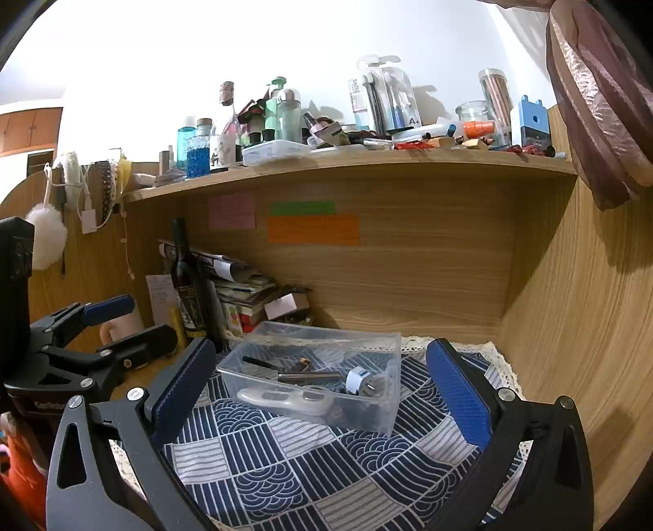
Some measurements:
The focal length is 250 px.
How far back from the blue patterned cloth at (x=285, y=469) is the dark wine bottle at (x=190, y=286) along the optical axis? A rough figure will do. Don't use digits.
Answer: eight inches
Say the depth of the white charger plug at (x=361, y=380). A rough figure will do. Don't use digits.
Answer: thirteen inches
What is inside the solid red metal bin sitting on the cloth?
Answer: It's a clear plastic bin, holding small odds and ends.
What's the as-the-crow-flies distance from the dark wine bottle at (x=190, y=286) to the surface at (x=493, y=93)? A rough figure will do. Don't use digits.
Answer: twenty-six inches
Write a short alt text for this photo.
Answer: Black gripper arms reach toward a patterned cloth and a plastic container beneath a cluttered wooden shelf.
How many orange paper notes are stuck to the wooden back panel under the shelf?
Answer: There is one orange note on the panel.
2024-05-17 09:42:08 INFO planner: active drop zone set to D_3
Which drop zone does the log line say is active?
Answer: The log line says the active drop zone is D_3.
